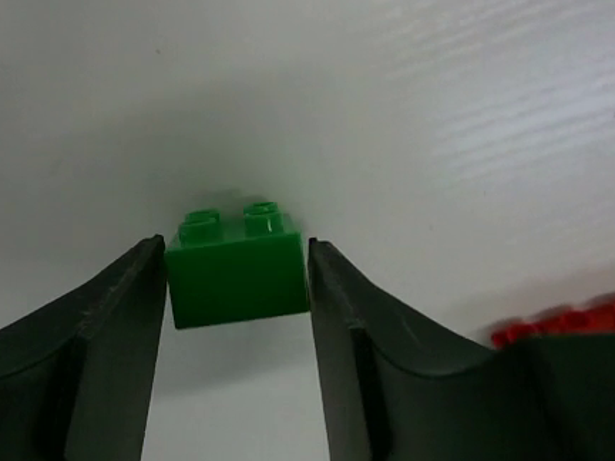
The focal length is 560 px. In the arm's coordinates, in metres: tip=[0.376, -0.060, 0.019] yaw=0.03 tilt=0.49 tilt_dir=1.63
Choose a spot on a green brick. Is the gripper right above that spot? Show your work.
Green brick: at (234, 265)
Where the gripper would land: (235, 249)
Error right in the picture: about 0.001 m
Error up in the picture: about 0.002 m
Picture right, in the arm's axes = (cos(yaw), sin(yaw)) = (cos(0.03), sin(0.03)) = (1.000, 0.030)
Picture up, in the arm's axes = (-sin(yaw), cos(yaw)) = (-0.030, 1.000)
Move = error right * picture right + error up * picture up = 0.001 * (1.000, 0.030) + 0.002 * (-0.030, 1.000) = (0.001, 0.002) m
Target = tip + move = (0.376, -0.060) + (0.001, 0.002) = (0.377, -0.058) m
Length of the move = sqrt(0.001^2 + 0.002^2) = 0.002 m
Lined up (within 0.02 m)? 0.002 < 0.02, so yes
